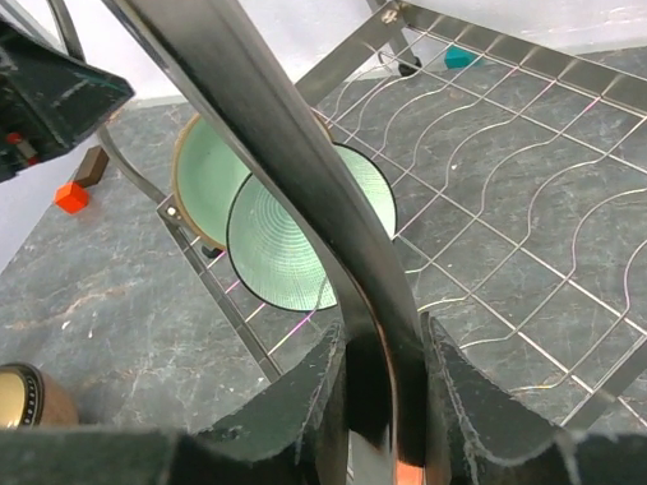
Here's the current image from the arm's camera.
Is the point at x=241, y=95 farther from the camera than the point at x=95, y=337, or is it the other way around?
=> The point at x=95, y=337.
Is the point at x=149, y=114 farther from the camera than the point at x=359, y=18, or is it the other way around?
=> The point at x=149, y=114.
Is the point at x=618, y=142 farther from the camera than the point at x=420, y=35, or is it the other way around?
=> The point at x=420, y=35.
For the log: distance between the point at x=618, y=142 and the point at x=241, y=95?
=> Approx. 0.377 m.
Can you tell how far the point at x=637, y=35 is from the camera?
=> Approx. 0.442 m.
